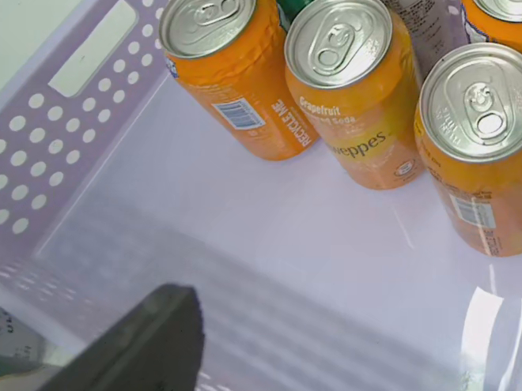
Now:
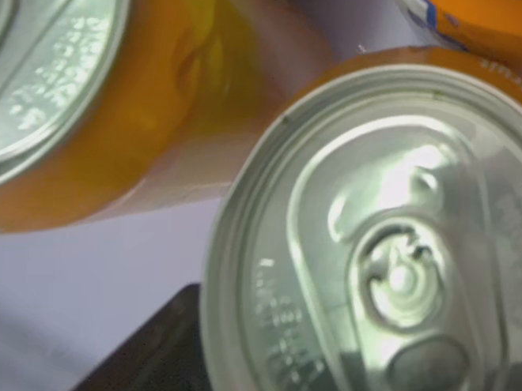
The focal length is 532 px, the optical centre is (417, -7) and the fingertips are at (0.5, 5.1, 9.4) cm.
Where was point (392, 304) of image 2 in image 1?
[478, 106]
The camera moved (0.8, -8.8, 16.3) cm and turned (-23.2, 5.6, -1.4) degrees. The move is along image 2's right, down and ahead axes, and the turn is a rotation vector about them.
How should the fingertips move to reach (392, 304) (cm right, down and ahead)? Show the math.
In image 1: (478, 106)
Lens distortion: small
Without the rotation = (478, 106) rotated by (23.2, -5.6, 1.4) degrees = (425, -112)
Shift in y = -112 - 304 = -416 px
Pixels from centre = -112 - (-7) = -105 px
Depth = (focal length × move down - pixels from centre × move ahead) / shift = (532 × (-8.8) - (-105) × 16.3) / (-416) = (-4681.6 - (-1711.5)) / (-416) = -2970.1 / (-416) = 7.1 cm
Right of the camera ≈ -0.3 cm
Down from the camera ≈ 3.9 cm
Offset = (right, down, depth) - fingertips = (-0.3, 3.9, 7.1) - (0.5, 5.1, 9.4) = (-0.8, -1.2, -2.3) cm
Between the fingers? no
